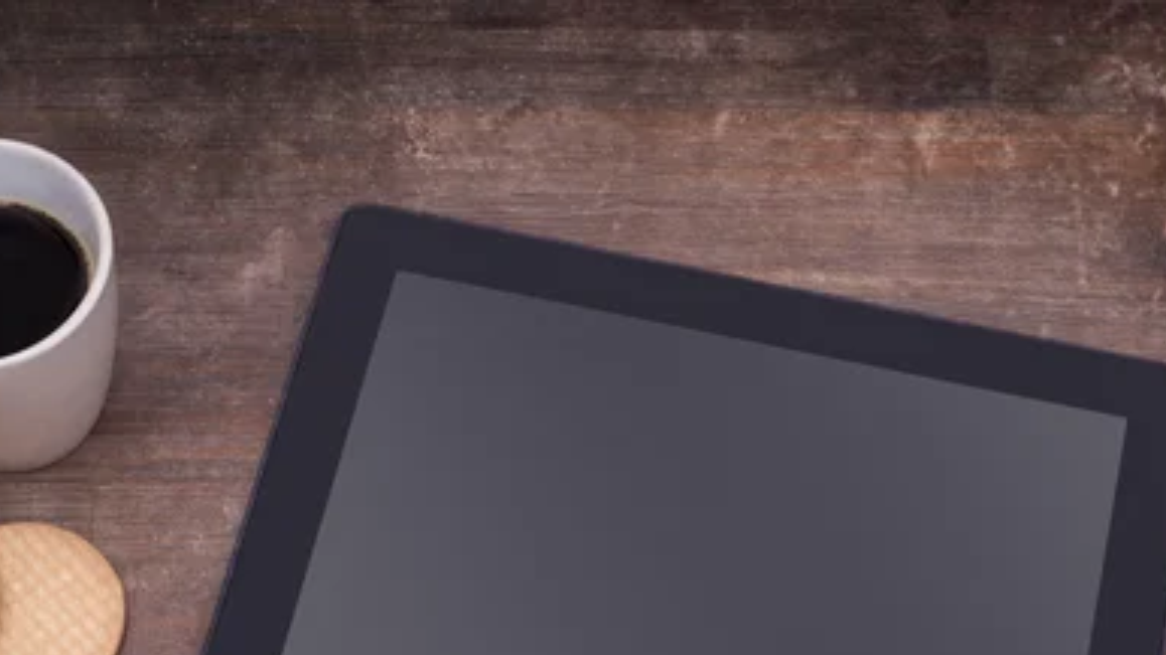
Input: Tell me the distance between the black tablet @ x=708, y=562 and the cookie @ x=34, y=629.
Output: 191 millimetres
